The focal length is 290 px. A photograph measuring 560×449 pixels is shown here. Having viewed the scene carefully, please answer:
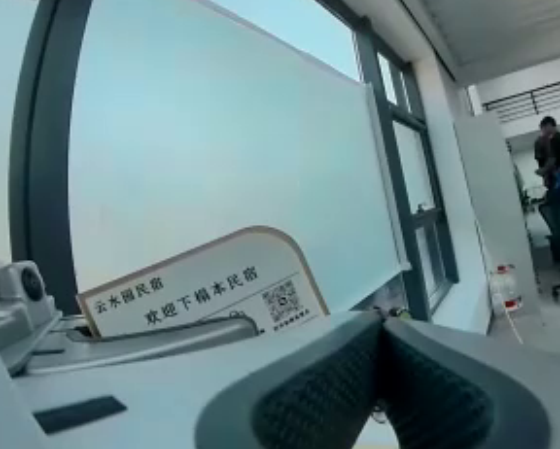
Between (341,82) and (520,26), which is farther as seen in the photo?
(520,26)

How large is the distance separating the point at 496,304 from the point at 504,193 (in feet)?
3.080

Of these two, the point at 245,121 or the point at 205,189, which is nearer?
the point at 205,189

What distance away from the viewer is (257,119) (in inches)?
43.00

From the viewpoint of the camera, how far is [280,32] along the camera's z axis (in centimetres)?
128.4

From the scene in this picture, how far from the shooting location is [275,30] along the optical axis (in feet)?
4.146

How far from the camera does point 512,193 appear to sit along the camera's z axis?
1834 millimetres

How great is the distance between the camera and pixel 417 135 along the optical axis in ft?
7.508

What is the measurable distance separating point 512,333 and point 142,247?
2281 mm

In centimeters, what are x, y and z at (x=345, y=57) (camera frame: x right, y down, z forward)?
(36.7, -108.4, 169.0)

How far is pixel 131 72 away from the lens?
0.777m

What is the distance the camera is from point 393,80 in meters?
2.244

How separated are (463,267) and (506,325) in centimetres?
62.0

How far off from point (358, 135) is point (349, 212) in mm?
499

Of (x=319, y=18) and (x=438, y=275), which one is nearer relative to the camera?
(x=319, y=18)

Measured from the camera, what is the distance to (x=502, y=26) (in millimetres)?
1960

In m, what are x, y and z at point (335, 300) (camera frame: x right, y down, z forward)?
(0.221, 0.326, 1.245)
